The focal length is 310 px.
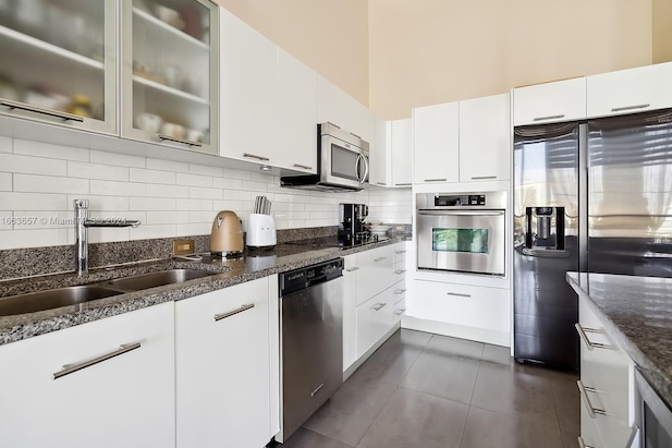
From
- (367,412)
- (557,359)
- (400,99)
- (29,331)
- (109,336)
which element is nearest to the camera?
(29,331)

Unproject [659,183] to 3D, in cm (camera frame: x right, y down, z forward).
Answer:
(217, -27, 210)

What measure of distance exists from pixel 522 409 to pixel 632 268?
4.12 ft

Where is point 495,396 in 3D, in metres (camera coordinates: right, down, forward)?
(1.03, 1.11, 2.04)

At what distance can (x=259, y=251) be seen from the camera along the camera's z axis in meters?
2.05

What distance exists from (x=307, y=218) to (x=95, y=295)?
1.83 meters

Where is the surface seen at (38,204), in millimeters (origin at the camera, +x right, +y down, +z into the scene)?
(-1196, -79, 1258)

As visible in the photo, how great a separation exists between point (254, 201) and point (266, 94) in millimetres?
761

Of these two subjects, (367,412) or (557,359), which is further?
(557,359)

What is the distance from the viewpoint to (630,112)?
2188 millimetres

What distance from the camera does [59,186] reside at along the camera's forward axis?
1320 mm

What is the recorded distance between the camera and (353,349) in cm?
221

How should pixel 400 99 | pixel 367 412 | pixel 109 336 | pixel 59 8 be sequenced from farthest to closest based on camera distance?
pixel 400 99 → pixel 367 412 → pixel 59 8 → pixel 109 336

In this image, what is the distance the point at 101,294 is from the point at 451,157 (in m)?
2.77

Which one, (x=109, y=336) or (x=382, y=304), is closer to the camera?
(x=109, y=336)

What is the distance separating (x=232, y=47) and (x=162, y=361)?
1514mm

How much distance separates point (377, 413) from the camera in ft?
6.10

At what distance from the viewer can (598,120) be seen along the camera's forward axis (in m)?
2.27

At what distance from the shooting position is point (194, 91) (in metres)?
1.50

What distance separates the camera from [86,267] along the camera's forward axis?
4.34ft

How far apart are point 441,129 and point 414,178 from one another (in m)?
0.52

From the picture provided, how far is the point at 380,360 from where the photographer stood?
8.31ft

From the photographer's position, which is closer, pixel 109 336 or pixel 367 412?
pixel 109 336
